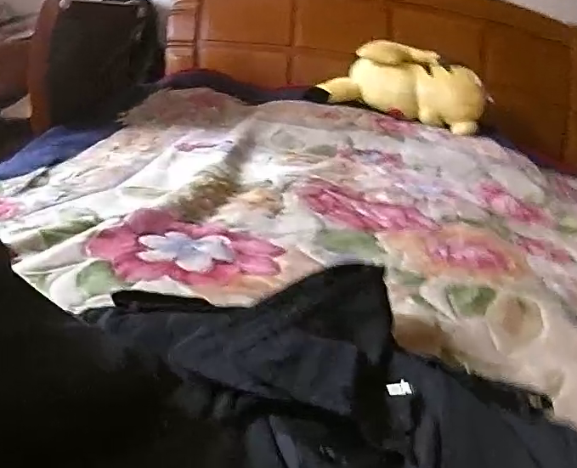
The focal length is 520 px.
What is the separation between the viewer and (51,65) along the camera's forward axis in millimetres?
1023

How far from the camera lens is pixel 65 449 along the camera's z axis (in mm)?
240

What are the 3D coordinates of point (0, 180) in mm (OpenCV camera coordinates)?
(-447, -100, 742)

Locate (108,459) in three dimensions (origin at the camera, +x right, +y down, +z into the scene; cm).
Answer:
(-9.4, 12.2, 25.3)

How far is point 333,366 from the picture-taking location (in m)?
0.336

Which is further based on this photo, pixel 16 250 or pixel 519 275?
pixel 519 275

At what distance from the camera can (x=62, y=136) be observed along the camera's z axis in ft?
3.354

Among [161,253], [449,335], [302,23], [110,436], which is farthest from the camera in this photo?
[302,23]

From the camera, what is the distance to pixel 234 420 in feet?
0.976

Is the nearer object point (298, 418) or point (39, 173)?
point (298, 418)

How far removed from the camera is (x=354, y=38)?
1.566m

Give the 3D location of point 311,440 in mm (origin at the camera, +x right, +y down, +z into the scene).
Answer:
(17, 118, 291)

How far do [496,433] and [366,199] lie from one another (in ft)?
1.848

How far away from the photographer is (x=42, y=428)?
8.72 inches

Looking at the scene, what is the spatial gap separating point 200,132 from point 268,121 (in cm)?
19.8

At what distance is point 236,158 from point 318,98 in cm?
49.4

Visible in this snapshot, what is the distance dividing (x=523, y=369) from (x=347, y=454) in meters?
0.225

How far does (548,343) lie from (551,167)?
3.485 ft

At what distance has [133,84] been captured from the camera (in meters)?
1.488

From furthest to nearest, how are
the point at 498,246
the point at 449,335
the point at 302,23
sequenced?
the point at 302,23, the point at 498,246, the point at 449,335

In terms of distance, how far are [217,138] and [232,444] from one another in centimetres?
87.2

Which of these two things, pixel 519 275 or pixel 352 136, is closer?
pixel 519 275

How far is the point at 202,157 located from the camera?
3.054 feet
